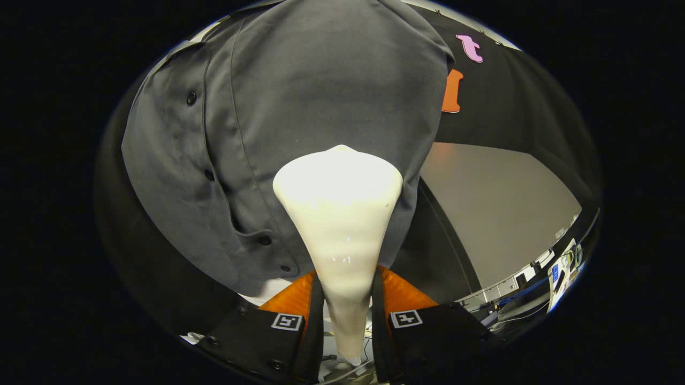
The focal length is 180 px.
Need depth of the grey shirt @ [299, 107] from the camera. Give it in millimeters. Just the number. 118
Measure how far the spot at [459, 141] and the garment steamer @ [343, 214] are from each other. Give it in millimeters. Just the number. 1100
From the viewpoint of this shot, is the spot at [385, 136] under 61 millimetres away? No.
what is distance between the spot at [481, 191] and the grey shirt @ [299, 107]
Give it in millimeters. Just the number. 281
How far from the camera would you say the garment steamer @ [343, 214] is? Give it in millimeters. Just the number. 121
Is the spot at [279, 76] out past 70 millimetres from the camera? Yes.
